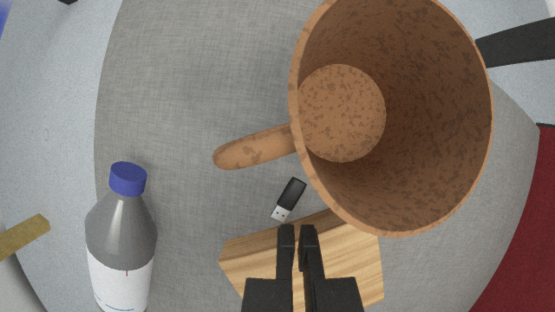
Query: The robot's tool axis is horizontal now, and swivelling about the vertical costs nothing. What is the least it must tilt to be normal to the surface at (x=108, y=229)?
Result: 57 degrees
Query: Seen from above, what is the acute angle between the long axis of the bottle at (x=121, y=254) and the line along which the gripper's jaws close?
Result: 66 degrees
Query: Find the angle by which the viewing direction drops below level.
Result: 80 degrees
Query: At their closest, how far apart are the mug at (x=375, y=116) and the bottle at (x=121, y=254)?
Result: 70mm
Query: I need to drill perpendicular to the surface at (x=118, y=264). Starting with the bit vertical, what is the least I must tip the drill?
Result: 33 degrees
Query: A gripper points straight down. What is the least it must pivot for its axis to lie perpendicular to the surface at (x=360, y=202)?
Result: 86 degrees
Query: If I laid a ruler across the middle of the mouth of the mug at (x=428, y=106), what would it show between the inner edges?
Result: 90mm
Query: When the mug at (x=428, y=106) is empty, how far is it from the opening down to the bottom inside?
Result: 95mm
